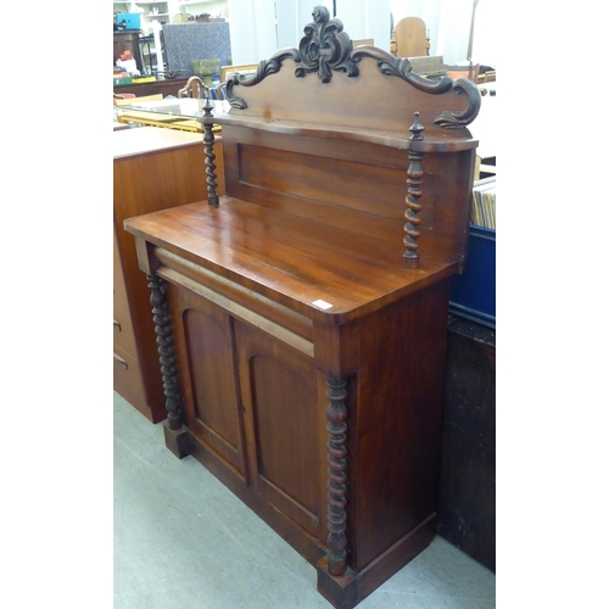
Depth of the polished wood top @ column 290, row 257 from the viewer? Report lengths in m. 2.74 m
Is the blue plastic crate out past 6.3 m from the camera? No
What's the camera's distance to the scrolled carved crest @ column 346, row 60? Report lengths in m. 2.75 m
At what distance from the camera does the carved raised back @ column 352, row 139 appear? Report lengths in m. 2.67 m
